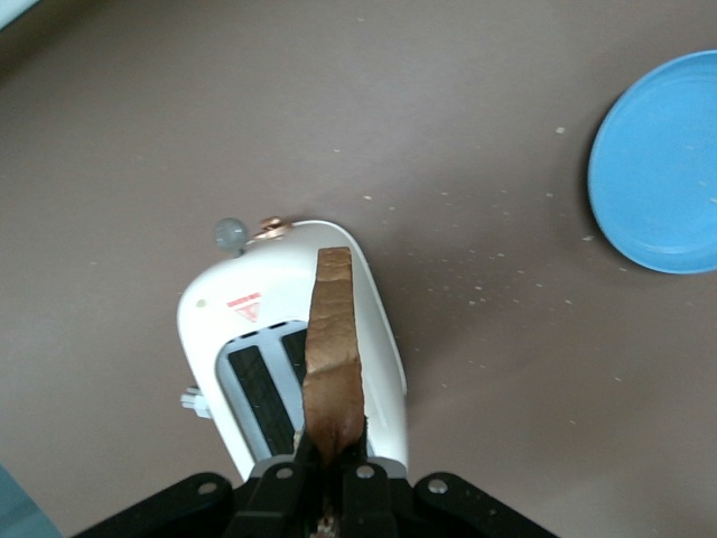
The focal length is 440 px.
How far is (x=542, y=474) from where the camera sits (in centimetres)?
49.9

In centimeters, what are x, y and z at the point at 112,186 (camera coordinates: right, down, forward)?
(-25.8, -9.0, 44.5)

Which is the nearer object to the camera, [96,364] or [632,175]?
[632,175]

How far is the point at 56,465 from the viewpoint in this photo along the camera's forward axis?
1.711ft

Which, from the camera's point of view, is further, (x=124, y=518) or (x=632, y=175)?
(x=632, y=175)

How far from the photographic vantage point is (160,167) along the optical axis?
0.439m

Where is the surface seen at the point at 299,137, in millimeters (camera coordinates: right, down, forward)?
(-62, -134, 428)

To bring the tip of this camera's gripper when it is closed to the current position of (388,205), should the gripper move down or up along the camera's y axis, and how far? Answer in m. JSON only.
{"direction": "up", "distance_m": 0.131}

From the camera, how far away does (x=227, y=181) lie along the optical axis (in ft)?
1.442

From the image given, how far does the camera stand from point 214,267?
1.005 feet

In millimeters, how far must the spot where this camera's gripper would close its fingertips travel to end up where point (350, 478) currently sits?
51

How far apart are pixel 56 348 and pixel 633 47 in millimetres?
671

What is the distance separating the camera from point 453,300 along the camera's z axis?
18.03 inches

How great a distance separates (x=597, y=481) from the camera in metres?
0.498

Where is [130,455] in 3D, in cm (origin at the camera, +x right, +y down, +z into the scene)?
(-27.8, 21.8, 51.5)

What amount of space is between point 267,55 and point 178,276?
0.242 meters

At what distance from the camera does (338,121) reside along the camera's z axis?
0.423 meters

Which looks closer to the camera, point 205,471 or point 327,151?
point 327,151

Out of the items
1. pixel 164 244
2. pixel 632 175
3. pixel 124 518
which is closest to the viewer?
pixel 124 518

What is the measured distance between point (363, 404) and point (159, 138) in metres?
0.400

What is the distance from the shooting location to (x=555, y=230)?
1.434 ft

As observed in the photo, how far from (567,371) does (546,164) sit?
0.223 m

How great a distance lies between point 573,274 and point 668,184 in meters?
0.121

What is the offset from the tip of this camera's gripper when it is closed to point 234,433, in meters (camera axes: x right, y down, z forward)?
(-0.084, 0.055, 0.154)

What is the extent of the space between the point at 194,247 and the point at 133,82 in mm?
170

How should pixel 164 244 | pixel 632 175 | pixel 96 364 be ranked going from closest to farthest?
1. pixel 632 175
2. pixel 164 244
3. pixel 96 364

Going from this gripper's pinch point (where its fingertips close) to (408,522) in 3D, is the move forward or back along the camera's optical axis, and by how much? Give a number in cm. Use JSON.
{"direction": "back", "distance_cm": 5.7}
